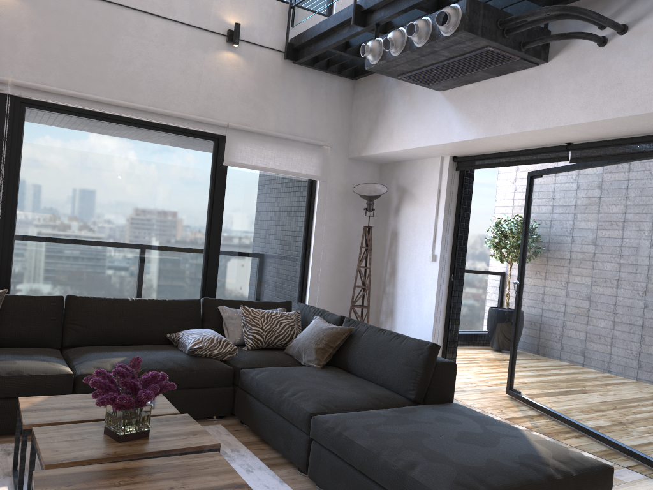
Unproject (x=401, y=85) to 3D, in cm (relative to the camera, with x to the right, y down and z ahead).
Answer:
(64, -143, 482)

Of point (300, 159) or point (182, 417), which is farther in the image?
point (300, 159)

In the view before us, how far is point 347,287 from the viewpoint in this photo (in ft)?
18.3

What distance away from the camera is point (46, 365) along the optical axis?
10.6 ft

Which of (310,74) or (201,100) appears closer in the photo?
(201,100)

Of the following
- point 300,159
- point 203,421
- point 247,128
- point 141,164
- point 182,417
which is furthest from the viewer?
point 300,159

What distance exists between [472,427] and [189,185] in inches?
122

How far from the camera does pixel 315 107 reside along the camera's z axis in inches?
207

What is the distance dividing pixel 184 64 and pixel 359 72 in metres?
1.63

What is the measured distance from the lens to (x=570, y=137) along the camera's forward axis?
3.72m

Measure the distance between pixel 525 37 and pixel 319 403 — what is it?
2.48 m

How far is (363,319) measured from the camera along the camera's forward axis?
543cm

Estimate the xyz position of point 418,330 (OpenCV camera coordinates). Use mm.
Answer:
(816, 683, 5009)

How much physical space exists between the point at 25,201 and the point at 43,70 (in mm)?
955

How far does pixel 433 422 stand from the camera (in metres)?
2.80

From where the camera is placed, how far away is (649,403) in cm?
367

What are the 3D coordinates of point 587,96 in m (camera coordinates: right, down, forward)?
(1.52, -0.92, 3.30)

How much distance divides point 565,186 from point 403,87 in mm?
1581

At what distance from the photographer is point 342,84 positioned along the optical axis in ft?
17.7

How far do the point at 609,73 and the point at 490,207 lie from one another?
133ft

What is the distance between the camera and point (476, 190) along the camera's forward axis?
42382 millimetres

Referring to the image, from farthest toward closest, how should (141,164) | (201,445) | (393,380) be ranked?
(141,164) > (393,380) > (201,445)
